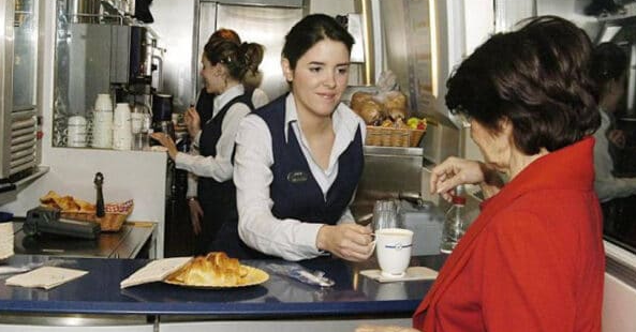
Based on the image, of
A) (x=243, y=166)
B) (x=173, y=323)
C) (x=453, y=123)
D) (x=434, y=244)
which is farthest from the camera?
(x=453, y=123)

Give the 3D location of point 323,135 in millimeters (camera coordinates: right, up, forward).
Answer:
(19, 110, 3272)

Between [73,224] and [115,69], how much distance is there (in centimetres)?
177

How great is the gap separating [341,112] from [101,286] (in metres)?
1.24

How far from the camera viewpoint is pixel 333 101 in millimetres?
3139

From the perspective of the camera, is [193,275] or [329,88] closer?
[193,275]

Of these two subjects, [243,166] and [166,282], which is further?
[243,166]

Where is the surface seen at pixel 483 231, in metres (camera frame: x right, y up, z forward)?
(0.33, -0.13, 1.86)

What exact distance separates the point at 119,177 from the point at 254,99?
3.07 ft

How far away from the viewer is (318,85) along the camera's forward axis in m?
3.11

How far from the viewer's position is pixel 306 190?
3202 mm

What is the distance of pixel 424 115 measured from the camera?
573cm

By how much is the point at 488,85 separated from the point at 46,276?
135 centimetres

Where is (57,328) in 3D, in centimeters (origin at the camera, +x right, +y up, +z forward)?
(-69, -43, 237)

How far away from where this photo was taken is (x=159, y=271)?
2519 millimetres

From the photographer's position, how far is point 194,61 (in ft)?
35.0

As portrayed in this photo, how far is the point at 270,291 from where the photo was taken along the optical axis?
2.50 meters

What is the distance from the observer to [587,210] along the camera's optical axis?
6.05 ft

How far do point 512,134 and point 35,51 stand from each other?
3979mm

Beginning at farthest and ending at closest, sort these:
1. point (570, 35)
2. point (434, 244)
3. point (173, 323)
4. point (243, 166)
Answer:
point (434, 244), point (243, 166), point (173, 323), point (570, 35)

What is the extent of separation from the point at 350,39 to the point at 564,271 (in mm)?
1602

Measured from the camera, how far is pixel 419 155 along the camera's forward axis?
4.81m

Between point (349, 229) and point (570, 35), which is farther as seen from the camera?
point (349, 229)
